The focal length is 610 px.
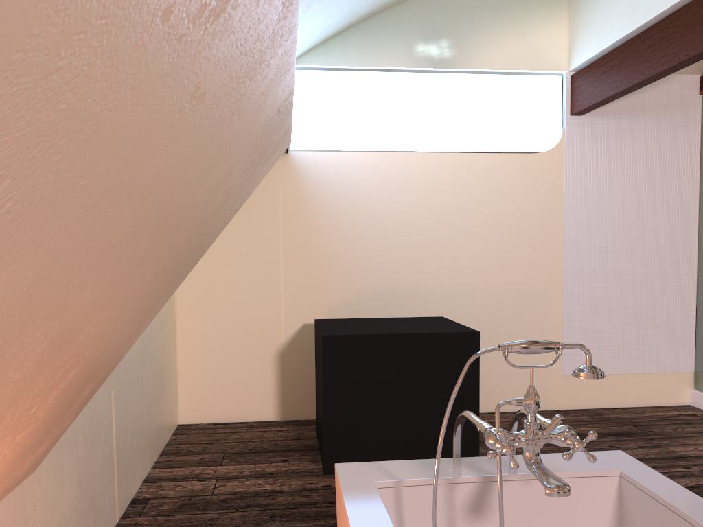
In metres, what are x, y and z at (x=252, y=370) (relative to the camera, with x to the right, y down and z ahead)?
(-0.70, 0.59, 4.35)

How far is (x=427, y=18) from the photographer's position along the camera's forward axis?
4.38 metres

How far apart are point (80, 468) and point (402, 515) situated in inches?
55.0

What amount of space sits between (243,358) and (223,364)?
0.14 m

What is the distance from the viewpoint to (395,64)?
4354 mm

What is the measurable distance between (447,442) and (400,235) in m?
1.60

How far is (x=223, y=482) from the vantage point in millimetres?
3237

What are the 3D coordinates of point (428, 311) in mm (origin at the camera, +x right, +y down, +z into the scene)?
(559, 171, 4446)

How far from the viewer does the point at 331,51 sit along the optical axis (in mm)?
4304

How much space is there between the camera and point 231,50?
28.0 inches

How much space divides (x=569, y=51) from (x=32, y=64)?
475 centimetres

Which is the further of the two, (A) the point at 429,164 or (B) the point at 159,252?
(A) the point at 429,164

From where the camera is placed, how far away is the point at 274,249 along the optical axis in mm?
4293

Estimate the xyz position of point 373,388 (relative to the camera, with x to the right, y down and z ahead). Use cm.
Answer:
(12, 55, 331)

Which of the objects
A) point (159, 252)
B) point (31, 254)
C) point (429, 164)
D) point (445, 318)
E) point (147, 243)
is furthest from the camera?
point (429, 164)

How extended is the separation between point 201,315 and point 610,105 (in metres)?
3.37

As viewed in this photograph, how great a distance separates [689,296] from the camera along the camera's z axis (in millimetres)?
4657

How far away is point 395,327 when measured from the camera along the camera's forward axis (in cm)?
355

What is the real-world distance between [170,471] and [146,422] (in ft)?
1.03

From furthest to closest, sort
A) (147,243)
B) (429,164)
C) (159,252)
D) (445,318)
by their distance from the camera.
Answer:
(429,164) → (445,318) → (159,252) → (147,243)

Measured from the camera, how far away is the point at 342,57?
4313 millimetres

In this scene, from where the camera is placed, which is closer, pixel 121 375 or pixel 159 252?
pixel 159 252

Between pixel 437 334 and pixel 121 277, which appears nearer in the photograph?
pixel 121 277
